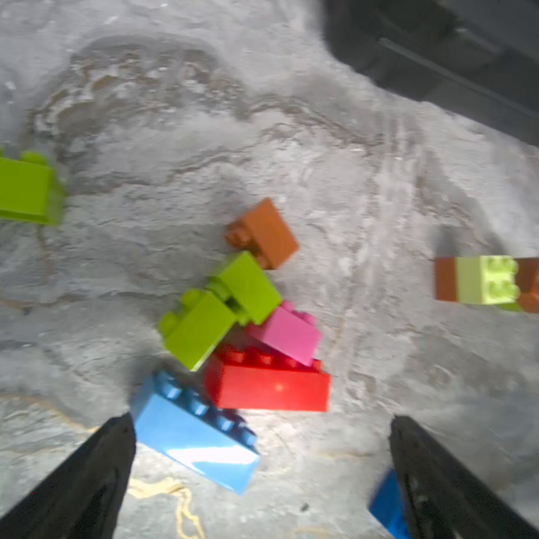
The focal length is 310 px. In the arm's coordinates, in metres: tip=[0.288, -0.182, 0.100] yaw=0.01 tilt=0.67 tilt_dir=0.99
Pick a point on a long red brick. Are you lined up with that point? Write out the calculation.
Long red brick: at (269, 387)
Where the gripper would land if lowered straight down: (207, 375)
Offset right in the image: about 0.030 m
Offset up in the image: about -0.006 m
Image right, in the arm's axes = (cos(yaw), sin(yaw)) = (cos(0.01), sin(0.01)) = (1.000, 0.010)
Image up, in the arm's axes = (-sin(yaw), cos(yaw)) = (-0.010, 1.000)
Move = offset right * image right + offset up * image up = 0.030 * (1.000, 0.010) + (-0.006) * (-0.010, 1.000) = (0.030, -0.006) m
Goal = tip + move = (0.288, -0.182) + (0.030, -0.006) = (0.318, -0.188) m
Distance to move = sqrt(0.030^2 + (-0.006)^2) = 0.031 m
Lined up (within 0.02 m)? 0.031 >= 0.02, so no
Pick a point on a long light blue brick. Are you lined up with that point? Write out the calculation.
Long light blue brick: at (195, 429)
Where the gripper would land if lowered straight down: (207, 375)
Offset right in the image: about -0.008 m
Offset up in the image: about -0.021 m
Image right, in the arm's axes = (cos(yaw), sin(yaw)) = (cos(0.01), sin(0.01)) = (1.000, 0.010)
Image up, in the arm's axes = (-sin(yaw), cos(yaw)) = (-0.010, 1.000)
Move = offset right * image right + offset up * image up = -0.008 * (1.000, 0.010) + (-0.021) * (-0.010, 1.000) = (-0.008, -0.021) m
Goal = tip + move = (0.288, -0.182) + (-0.008, -0.021) = (0.280, -0.203) m
Distance to move = sqrt((-0.008)^2 + (-0.021)^2) = 0.022 m
Lined up (within 0.02 m)? 0.022 >= 0.02, so no
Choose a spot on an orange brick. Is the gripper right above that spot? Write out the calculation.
Orange brick: at (264, 233)
Where the gripper would land if lowered straight down: (207, 375)
Offset right in the image: about 0.027 m
Offset up in the image: about 0.069 m
Image right, in the arm's axes = (cos(yaw), sin(yaw)) = (cos(0.01), sin(0.01)) = (1.000, 0.010)
Image up, in the arm's axes = (-sin(yaw), cos(yaw)) = (-0.010, 1.000)
Move = offset right * image right + offset up * image up = 0.027 * (1.000, 0.010) + 0.069 * (-0.010, 1.000) = (0.026, 0.069) m
Goal = tip + move = (0.288, -0.182) + (0.026, 0.069) = (0.314, -0.113) m
Distance to move = sqrt(0.026^2 + 0.069^2) = 0.074 m
Lined up (within 0.02 m)? 0.074 >= 0.02, so no
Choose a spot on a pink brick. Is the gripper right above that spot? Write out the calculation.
Pink brick: at (289, 334)
Where the gripper would land if lowered straight down: (207, 375)
Offset right in the image: about 0.042 m
Offset up in the image: about 0.019 m
Image right, in the arm's axes = (cos(yaw), sin(yaw)) = (cos(0.01), sin(0.01)) = (1.000, 0.010)
Image up, in the arm's axes = (-sin(yaw), cos(yaw)) = (-0.010, 1.000)
Move = offset right * image right + offset up * image up = 0.042 * (1.000, 0.010) + 0.019 * (-0.010, 1.000) = (0.042, 0.019) m
Goal = tip + move = (0.288, -0.182) + (0.042, 0.019) = (0.330, -0.163) m
Distance to move = sqrt(0.042^2 + 0.019^2) = 0.046 m
Lined up (within 0.02 m)? 0.046 >= 0.02, so no
